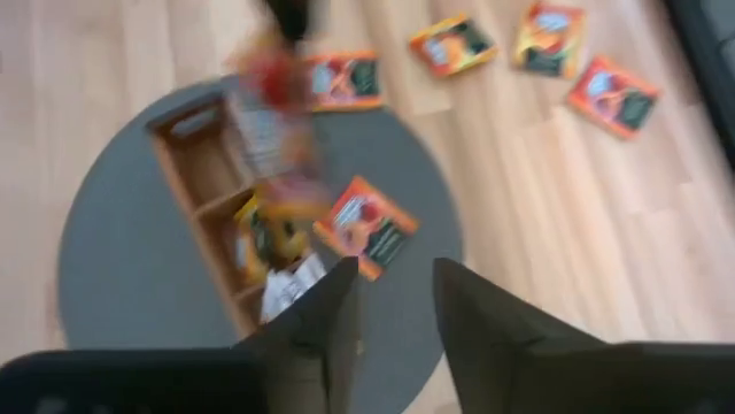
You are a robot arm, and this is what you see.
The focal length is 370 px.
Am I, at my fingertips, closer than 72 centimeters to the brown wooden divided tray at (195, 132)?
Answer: Yes
